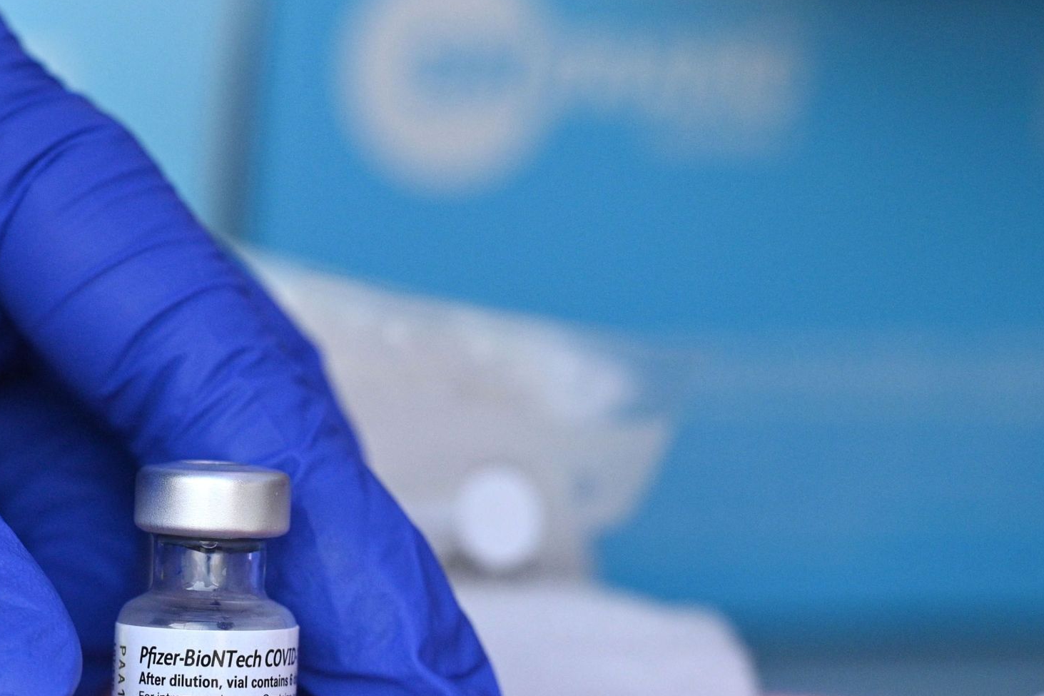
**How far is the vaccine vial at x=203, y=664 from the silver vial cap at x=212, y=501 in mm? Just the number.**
14

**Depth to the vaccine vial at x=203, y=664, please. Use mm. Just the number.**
209

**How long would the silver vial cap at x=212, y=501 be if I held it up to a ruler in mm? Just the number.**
13

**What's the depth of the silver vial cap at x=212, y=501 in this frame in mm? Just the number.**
208

